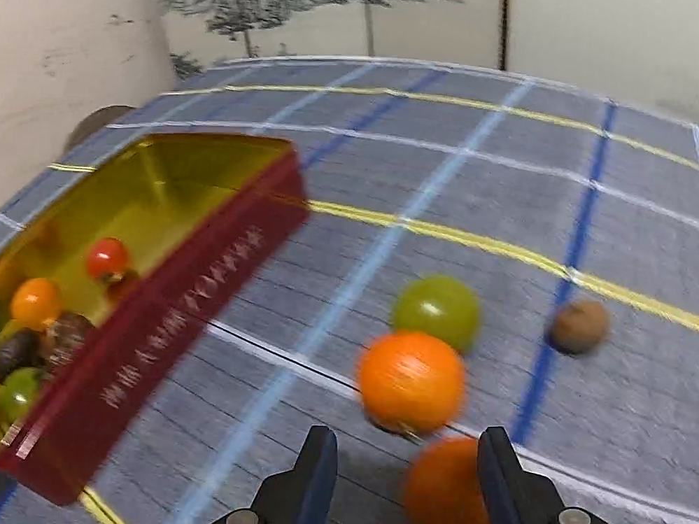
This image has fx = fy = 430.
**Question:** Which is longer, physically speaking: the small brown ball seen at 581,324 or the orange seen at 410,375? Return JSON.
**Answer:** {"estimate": "orange"}

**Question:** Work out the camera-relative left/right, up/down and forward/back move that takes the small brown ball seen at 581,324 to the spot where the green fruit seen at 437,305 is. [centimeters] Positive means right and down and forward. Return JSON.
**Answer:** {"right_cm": -6.3, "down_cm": -0.7, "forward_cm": -0.7}

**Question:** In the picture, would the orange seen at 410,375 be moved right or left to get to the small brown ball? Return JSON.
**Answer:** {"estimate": "right"}

